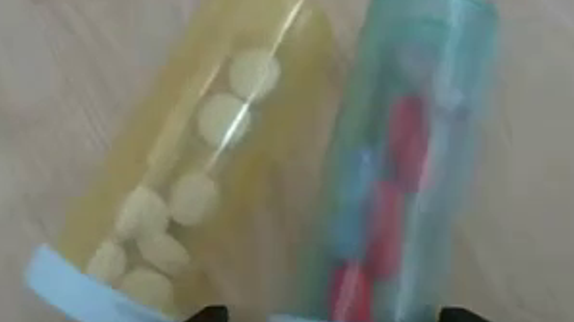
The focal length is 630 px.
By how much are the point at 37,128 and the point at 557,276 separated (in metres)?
0.10

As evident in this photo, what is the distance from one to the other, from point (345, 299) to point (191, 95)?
5.2cm

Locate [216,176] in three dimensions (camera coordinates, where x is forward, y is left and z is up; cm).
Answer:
(11.7, 1.3, -0.3)

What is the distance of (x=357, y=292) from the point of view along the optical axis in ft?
0.30

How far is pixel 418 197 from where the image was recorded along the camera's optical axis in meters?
0.10

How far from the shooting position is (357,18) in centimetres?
12.9

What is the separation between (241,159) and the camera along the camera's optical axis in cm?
11.8

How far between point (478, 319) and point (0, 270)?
9.0 cm

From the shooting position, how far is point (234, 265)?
11.8cm

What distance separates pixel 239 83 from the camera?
12.2 cm

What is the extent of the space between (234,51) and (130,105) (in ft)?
0.08

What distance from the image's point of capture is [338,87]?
0.410 ft

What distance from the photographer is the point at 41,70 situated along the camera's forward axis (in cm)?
12.9

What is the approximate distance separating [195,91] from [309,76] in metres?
0.02

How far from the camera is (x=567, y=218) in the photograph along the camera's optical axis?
0.12 meters

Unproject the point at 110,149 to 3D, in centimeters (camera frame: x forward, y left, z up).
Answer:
(12.3, 3.5, 0.2)

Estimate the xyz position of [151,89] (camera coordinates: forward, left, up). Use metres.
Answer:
(0.124, 0.027, 0.014)
